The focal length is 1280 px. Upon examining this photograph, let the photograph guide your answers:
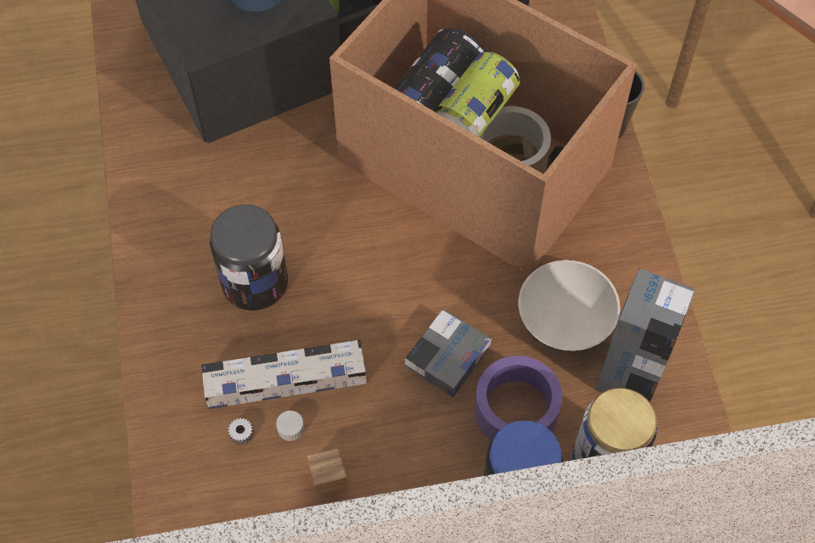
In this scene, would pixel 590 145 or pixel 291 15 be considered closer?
pixel 590 145

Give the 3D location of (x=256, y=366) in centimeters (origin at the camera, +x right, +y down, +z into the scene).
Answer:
(-17.9, 11.2, 151.6)

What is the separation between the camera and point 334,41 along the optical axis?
165.9 centimetres

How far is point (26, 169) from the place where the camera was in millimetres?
2648

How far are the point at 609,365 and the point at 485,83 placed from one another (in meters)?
0.365

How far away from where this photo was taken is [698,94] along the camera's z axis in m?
2.734

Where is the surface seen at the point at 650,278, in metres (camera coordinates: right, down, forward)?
(0.265, 0.008, 1.392)

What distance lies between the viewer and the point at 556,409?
4.846 feet

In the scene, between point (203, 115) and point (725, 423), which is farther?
point (203, 115)

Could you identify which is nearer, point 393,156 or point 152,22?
point 393,156

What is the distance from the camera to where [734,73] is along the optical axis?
9.055 ft

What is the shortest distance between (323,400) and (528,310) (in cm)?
27.4

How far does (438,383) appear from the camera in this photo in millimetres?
1527

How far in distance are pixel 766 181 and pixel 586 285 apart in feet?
3.855

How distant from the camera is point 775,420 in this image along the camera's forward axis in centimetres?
238.0

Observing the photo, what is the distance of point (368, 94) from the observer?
151.4 centimetres

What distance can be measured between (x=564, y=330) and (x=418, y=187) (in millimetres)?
256

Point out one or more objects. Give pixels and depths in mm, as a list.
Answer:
- jar (615, 424): 1375 mm
- bowl (569, 305): 1590 mm
